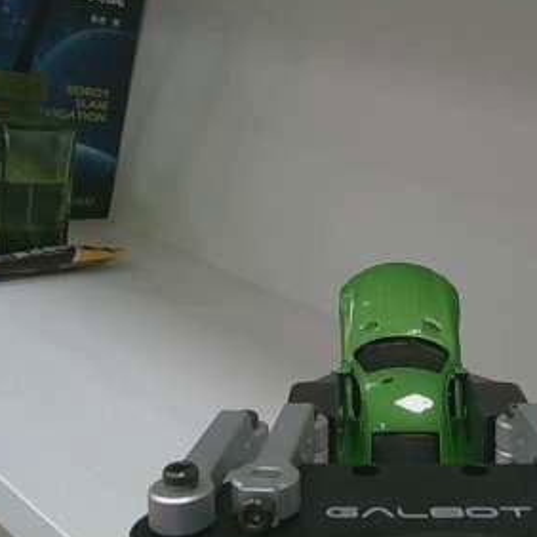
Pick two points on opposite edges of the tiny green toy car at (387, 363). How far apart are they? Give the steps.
True size ~ 3.4 cm
Edges: (341, 363), (461, 363)
Apparent size = 461 - 341 = 120 px
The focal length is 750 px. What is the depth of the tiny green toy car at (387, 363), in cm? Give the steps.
Depth = focal length * true size / apparent size = 750 * 3.4 / 120 = 21.2 cm
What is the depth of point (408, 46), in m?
0.426
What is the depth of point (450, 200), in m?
0.418
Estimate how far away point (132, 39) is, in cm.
56.1
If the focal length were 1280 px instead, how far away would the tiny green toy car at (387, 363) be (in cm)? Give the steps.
Depth = focal length * true size / apparent size = 1280 * 3.4 / 120 = 36.3 cm
